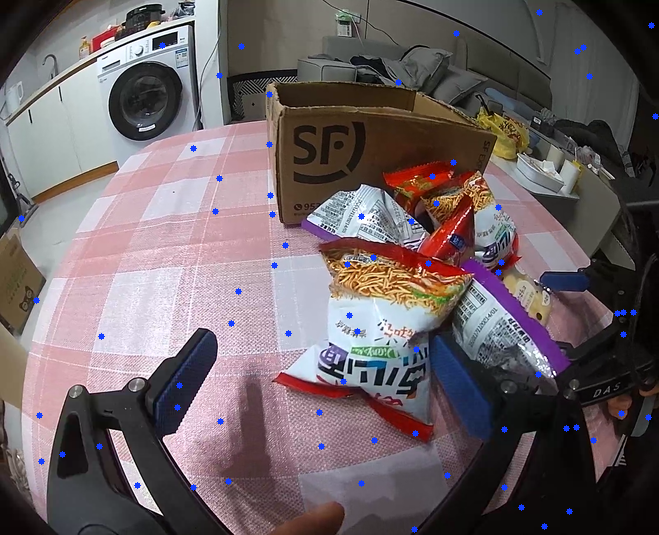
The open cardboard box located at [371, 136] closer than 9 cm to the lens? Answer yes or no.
No
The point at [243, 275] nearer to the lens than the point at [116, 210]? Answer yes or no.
Yes
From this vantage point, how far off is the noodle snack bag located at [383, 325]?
12.5 cm
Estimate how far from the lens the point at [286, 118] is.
18.0 cm
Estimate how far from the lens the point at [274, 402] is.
15.5 cm
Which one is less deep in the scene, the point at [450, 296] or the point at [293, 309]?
The point at [450, 296]
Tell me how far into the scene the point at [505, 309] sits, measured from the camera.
11.7 cm
